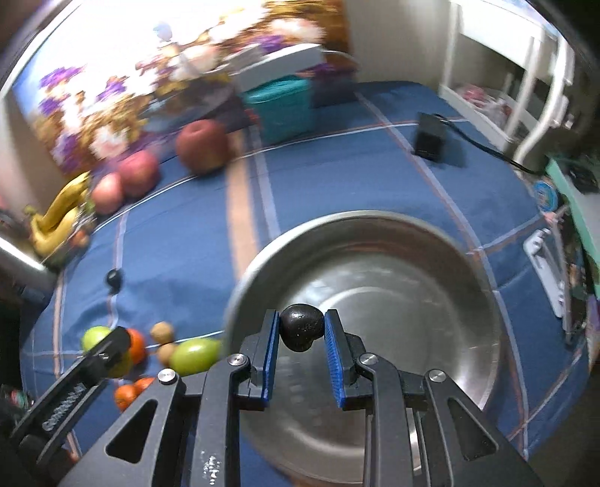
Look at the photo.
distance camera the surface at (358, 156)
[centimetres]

About 26.6 centimetres.

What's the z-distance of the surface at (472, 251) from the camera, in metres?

About 0.192 metres.

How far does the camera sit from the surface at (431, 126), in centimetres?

About 22.9 centimetres.

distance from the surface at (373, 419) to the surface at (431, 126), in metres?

About 0.322 metres.

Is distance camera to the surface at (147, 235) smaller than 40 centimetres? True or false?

True.

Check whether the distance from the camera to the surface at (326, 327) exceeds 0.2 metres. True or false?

False.

